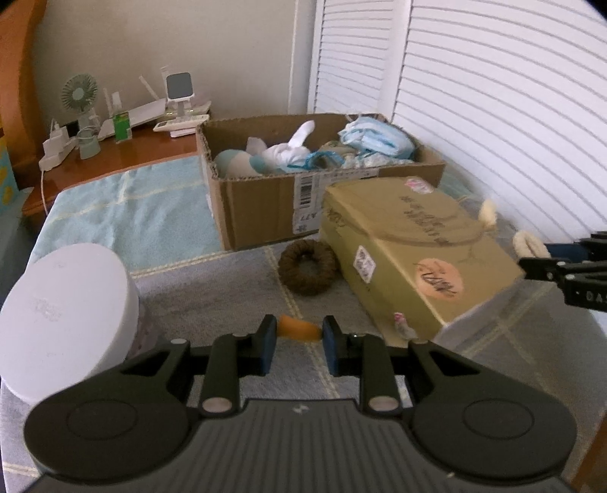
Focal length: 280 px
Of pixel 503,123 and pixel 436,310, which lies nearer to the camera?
pixel 436,310
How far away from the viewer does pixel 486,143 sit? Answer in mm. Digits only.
315
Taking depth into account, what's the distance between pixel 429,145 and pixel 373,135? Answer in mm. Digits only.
228
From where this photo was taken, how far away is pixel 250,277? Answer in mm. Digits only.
214
